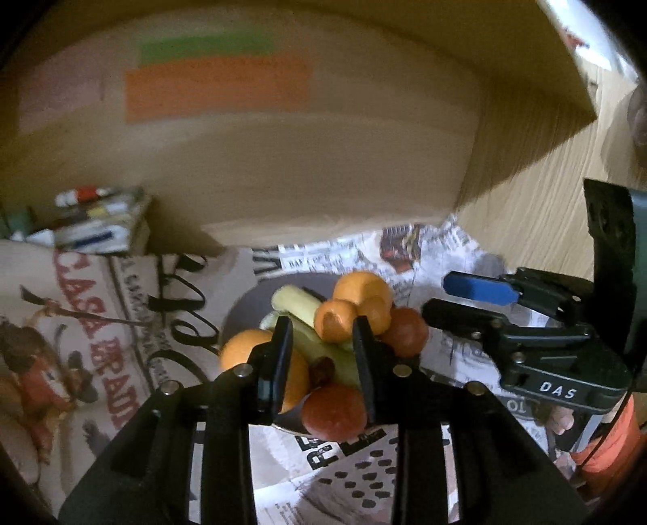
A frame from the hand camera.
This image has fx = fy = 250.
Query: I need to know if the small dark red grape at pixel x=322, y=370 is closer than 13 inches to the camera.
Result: Yes.
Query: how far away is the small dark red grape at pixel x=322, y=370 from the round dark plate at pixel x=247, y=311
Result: About 4.5 inches.
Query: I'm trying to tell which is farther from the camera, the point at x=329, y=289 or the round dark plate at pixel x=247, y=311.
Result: The point at x=329, y=289.
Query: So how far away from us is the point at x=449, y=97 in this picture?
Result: About 11.3 inches.
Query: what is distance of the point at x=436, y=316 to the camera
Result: About 5.3 inches.
